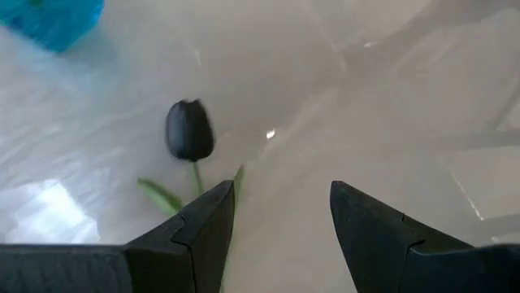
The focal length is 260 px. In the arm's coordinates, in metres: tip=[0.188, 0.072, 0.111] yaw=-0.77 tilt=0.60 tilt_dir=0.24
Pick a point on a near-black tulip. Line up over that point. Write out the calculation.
Near-black tulip: pixel (190, 139)
Spot straight below the gripper: (225, 191)
Offset right in the image ≈ -0.032 m
Offset up in the image ≈ 0.037 m
Image right, in the arm's axes = (cos(yaw), sin(yaw)) = (cos(-0.77), sin(-0.77)) = (0.718, -0.696)
Image up, in the arm's axes = (-sin(yaw), cos(yaw)) = (0.696, 0.718)
Move = offset right × image right + offset up × image up = -0.032 × (0.718, -0.696) + 0.037 × (0.696, 0.718) = (0.003, 0.049) m
Target = tip + move = (0.188, 0.072) + (0.003, 0.049) = (0.191, 0.121) m
Length of the move = √(0.003² + 0.049²) = 0.049 m
Lined up before moving (within 0.02 m)? 0.049 ≥ 0.02, so no
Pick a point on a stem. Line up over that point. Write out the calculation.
Stem: pixel (199, 185)
Spot straight below the gripper: (225, 191)
Offset right in the image ≈ -0.021 m
Offset up in the image ≈ 0.005 m
Image right, in the arm's axes = (cos(yaw), sin(yaw)) = (cos(-0.77), sin(-0.77)) = (0.718, -0.696)
Image up, in the arm's axes = (-sin(yaw), cos(yaw)) = (0.696, 0.718)
Move = offset right × image right + offset up × image up = -0.021 × (0.718, -0.696) + 0.005 × (0.696, 0.718) = (-0.012, 0.018) m
Target = tip + move = (0.188, 0.072) + (-0.012, 0.018) = (0.176, 0.090) m
Length of the move = √((-0.012)² + 0.018²) = 0.022 m
Lined up before moving (within 0.02 m)? 0.022 ≥ 0.02, so no
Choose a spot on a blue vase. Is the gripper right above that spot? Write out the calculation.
Blue vase: pixel (53, 21)
Spot straight below the gripper: (225, 191)
Offset right in the image ≈ -0.114 m
Offset up in the image ≈ 0.099 m
Image right, in the arm's axes = (cos(yaw), sin(yaw)) = (cos(-0.77), sin(-0.77)) = (0.718, -0.696)
Image up, in the arm's axes = (-sin(yaw), cos(yaw)) = (0.696, 0.718)
Move = offset right × image right + offset up × image up = -0.114 × (0.718, -0.696) + 0.099 × (0.696, 0.718) = (-0.013, 0.150) m
Target = tip + move = (0.188, 0.072) + (-0.013, 0.150) = (0.175, 0.222) m
Length of the move = √((-0.013)² + 0.150²) = 0.151 m
Lined up (within 0.02 m)? 0.151 ≥ 0.02, so no
